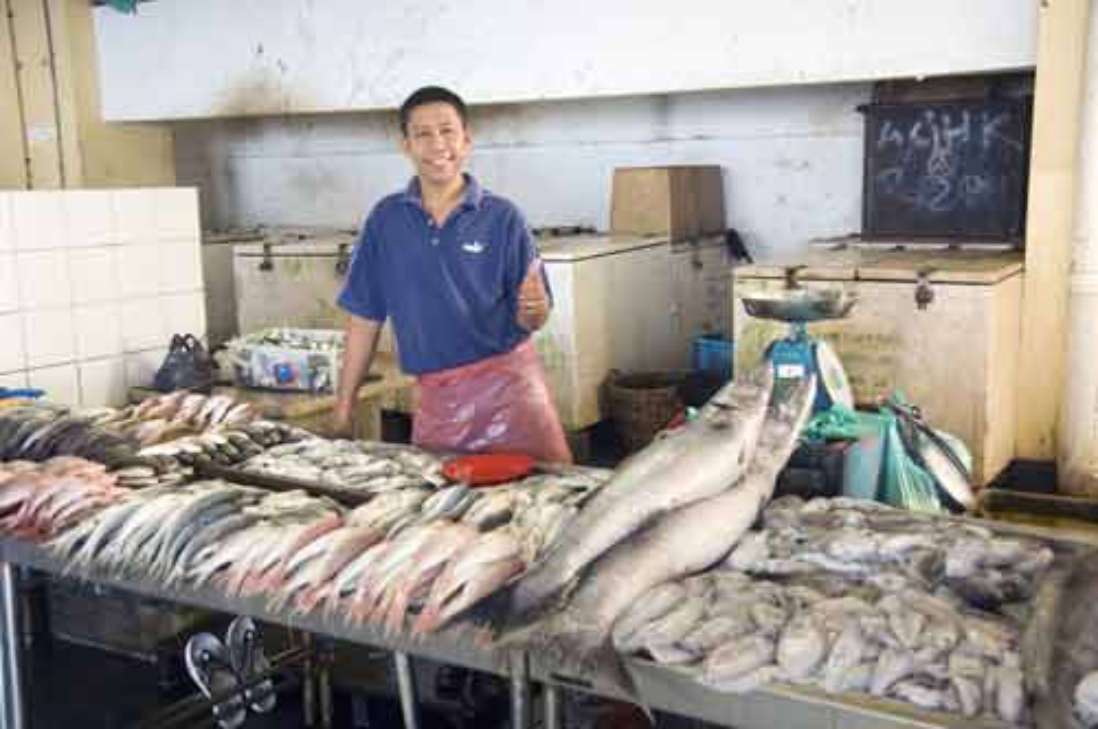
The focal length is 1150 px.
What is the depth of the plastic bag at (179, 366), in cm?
456.2
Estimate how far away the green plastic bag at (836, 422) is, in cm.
272.5
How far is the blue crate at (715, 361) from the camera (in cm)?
586.3
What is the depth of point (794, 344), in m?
2.893
